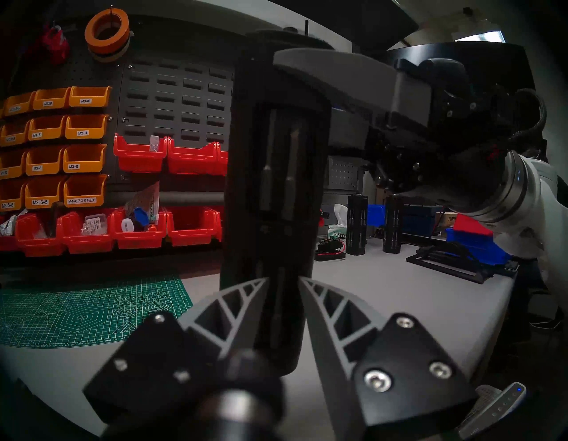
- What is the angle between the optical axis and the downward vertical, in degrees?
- approx. 83 deg
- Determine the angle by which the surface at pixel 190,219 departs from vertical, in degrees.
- approx. 1 deg
